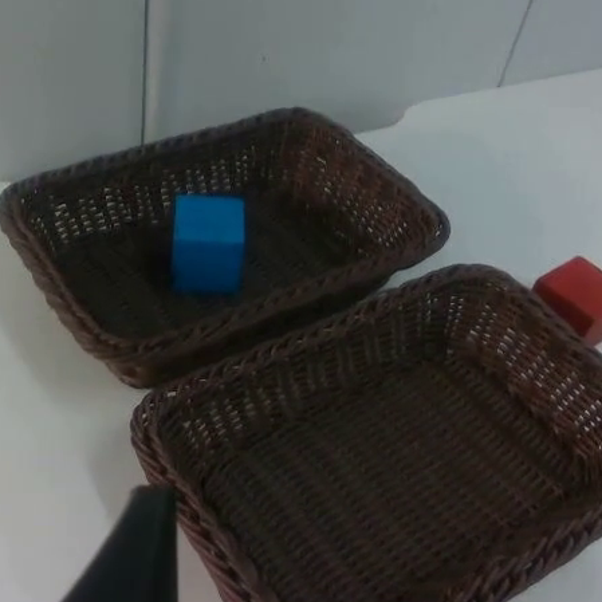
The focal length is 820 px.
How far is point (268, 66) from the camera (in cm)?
72.8
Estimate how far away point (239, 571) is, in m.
0.40
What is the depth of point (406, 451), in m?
0.52
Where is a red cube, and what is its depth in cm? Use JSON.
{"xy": [575, 290], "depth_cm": 58.5}
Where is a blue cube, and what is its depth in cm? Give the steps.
Pixel: (208, 233)
Endpoints: (205, 292), (211, 195)
Span in pixels = √((211 − 205)² + (292 − 195)²) = 97 px
True span ≈ 6.9 cm
Distance = focal length × true span / span in pixels = 820 × 6.9 / 97 = 58.3 cm
